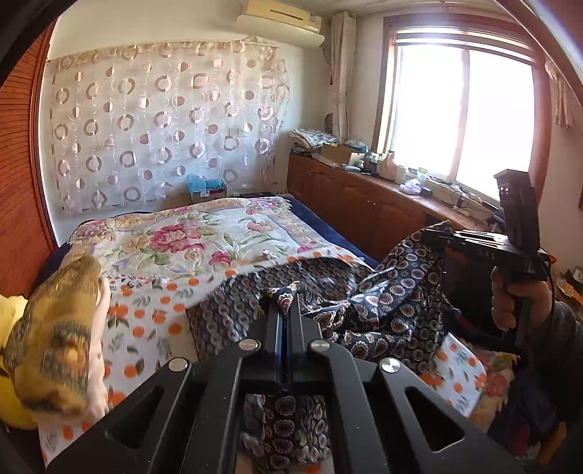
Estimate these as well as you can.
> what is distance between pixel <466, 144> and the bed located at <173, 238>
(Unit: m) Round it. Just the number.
2.03
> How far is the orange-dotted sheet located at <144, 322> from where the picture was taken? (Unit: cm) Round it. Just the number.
27
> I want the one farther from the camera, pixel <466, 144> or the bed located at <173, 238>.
pixel <466, 144>
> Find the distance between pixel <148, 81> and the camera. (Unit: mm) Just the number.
1198
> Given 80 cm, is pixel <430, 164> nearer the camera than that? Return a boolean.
False
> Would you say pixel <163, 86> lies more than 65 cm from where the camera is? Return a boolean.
True
